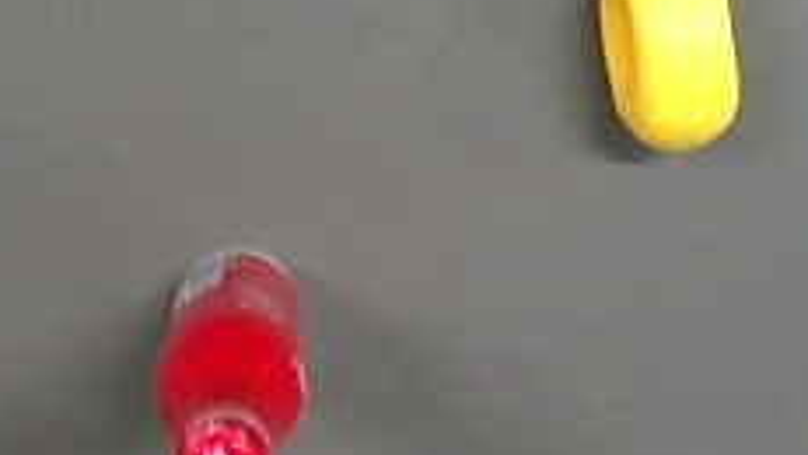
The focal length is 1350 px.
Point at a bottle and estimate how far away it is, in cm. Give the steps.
Pixel: (229, 376)
Opposite edges: (159, 385), (302, 385)
Size in the image = 302 − 159 = 143 px
Real size ≈ 4.8 cm
Depth = focal length × real size / size in the image = 1350 × 4.8 / 143 = 45.3 cm
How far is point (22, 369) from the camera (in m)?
0.575
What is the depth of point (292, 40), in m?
0.532
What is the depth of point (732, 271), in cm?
56.4
